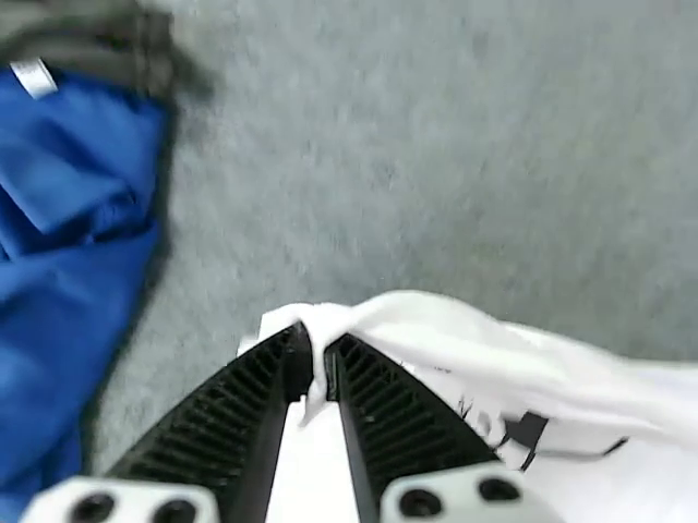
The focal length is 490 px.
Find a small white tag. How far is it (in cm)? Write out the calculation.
Location: (33, 73)
Endpoints: (21, 83), (46, 70)
Span in pixels = sqrt((46 - 21)^2 + (83 - 70)^2) = 28 px
True span ≈ 1.2 cm
Distance from the camera = focal length * true span / span in pixels = 490 * 1.2 / 28 = 21.0 cm
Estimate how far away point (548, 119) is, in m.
0.277
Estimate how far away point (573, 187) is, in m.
0.274
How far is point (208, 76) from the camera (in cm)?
27.8
